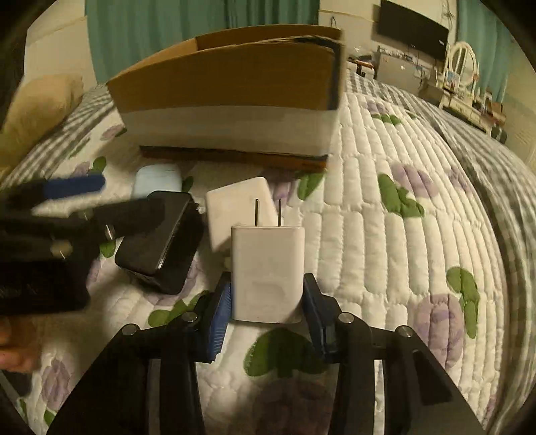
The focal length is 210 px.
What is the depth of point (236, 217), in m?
0.13
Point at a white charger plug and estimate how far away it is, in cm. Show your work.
Location: (268, 256)
Edge pixels: (231, 261), (304, 261)
Apparent size = 304 − 231 = 73 px
Real size ≈ 3.7 cm
Depth = focal length × real size / apparent size = 210 × 3.7 / 73 = 10.6 cm
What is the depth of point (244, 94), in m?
0.12
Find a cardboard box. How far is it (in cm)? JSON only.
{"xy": [244, 94], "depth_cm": 11.9}
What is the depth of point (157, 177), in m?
0.16
